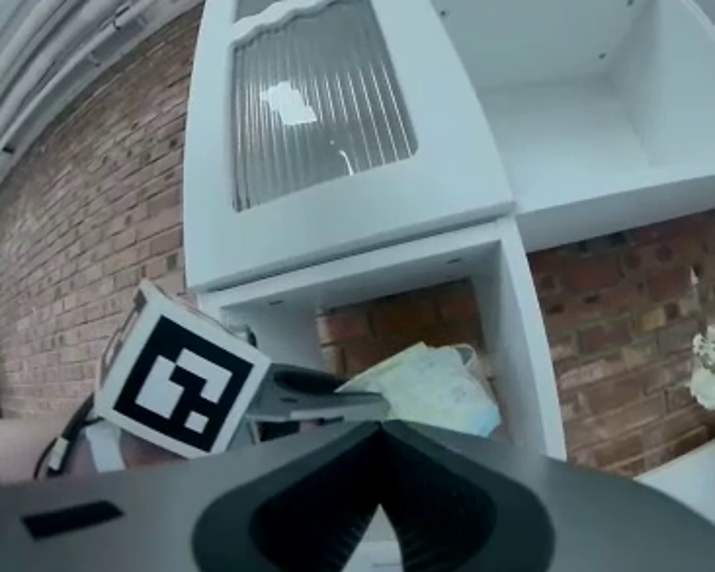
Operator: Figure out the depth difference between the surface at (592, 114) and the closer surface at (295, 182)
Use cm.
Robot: 15.9
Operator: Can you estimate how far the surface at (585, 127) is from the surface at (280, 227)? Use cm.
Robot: 56.5
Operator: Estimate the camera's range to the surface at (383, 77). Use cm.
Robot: 23.9
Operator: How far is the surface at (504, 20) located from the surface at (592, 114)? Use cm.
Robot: 25.9
